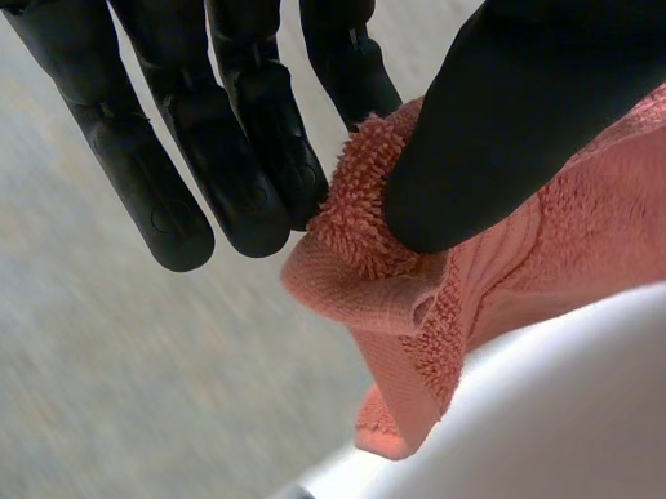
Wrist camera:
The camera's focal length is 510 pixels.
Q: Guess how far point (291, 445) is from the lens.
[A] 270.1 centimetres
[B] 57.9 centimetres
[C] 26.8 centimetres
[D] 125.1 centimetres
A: [B]
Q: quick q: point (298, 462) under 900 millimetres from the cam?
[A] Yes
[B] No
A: [A]
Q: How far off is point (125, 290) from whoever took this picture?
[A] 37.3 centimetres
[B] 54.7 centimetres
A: [B]
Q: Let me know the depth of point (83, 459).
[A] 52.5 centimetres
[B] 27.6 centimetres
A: [A]
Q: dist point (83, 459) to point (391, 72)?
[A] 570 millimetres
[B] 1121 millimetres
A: [A]
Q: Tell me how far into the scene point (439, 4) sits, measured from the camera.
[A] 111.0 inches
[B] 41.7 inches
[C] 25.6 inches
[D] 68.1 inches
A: [C]
